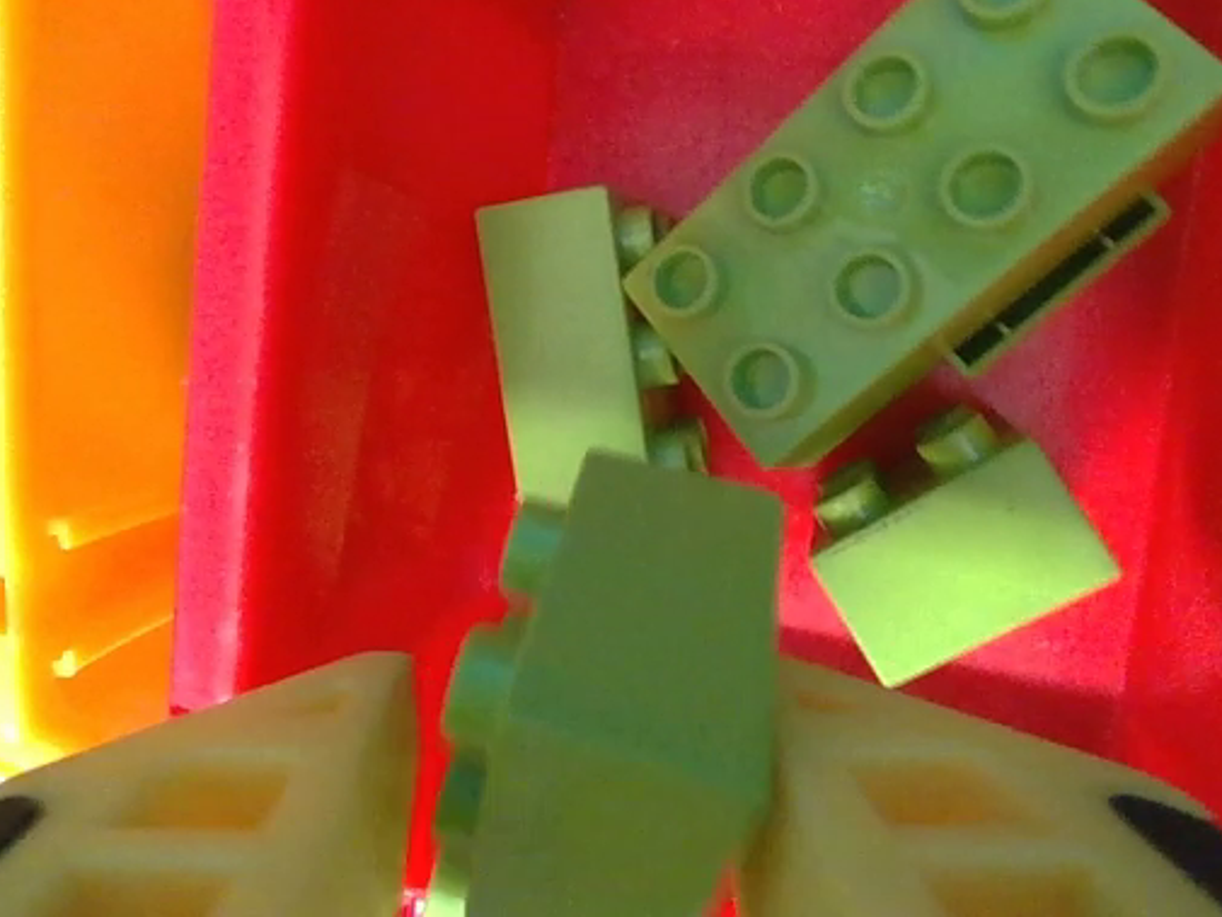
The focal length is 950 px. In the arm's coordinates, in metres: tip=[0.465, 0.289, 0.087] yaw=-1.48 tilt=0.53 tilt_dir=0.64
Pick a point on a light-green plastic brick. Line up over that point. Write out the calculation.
Light-green plastic brick: pixel (620, 676)
Going straight down, the gripper lands at: (564, 697)
Gap right in the picture ≈ 0.011 m
Gap up in the picture ≈ 0.011 m
Picture right, in the arm's axes = (cos(yaw), sin(yaw)) = (cos(-1.48), sin(-1.48)) = (0.091, -0.996)
Picture up, in the arm's axes = (-sin(yaw), cos(yaw)) = (0.996, 0.091)
Move = gap right × picture right + gap up × picture up = 0.011 × (0.091, -0.996) + 0.011 × (0.996, 0.091) = (0.012, -0.010) m
Target = tip + move = (0.465, 0.289) + (0.012, -0.010) = (0.477, 0.279) m
Distance to move = √(0.012² + (-0.010)²) = 0.016 m
Lined up before the move (within 0.02 m)? 0.016 < 0.02, so yes
